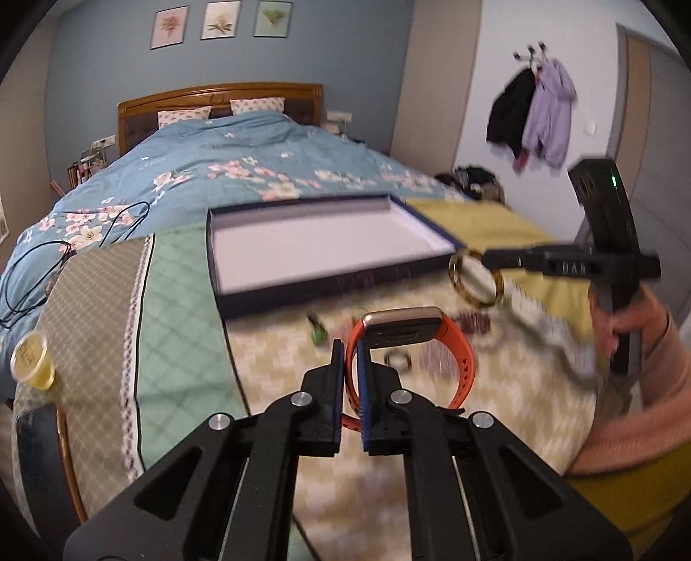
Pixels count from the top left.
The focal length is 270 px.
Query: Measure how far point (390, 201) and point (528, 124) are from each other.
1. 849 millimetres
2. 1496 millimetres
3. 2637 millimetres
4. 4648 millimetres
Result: 2
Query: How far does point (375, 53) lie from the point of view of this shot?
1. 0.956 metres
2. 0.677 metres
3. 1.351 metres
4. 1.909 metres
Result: 4
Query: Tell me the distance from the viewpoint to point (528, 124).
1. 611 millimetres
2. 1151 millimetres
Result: 2
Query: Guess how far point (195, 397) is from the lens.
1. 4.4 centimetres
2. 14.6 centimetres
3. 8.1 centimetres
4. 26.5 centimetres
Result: 2
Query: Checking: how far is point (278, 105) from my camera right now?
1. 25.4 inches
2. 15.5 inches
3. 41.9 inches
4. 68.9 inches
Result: 4
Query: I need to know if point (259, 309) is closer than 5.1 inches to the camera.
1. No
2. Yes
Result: 1
